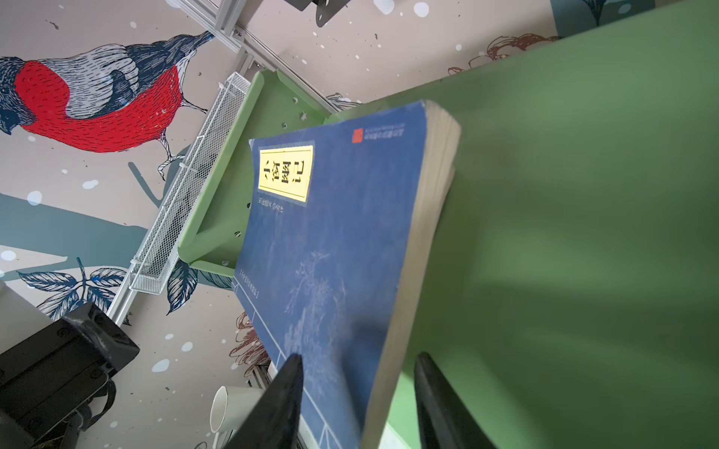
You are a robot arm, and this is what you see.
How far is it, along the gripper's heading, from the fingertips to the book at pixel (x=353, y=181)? Around 43 mm
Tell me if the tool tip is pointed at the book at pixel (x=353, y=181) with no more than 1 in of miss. No
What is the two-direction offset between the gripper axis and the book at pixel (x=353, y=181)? Left: 1 mm / up: 53 mm
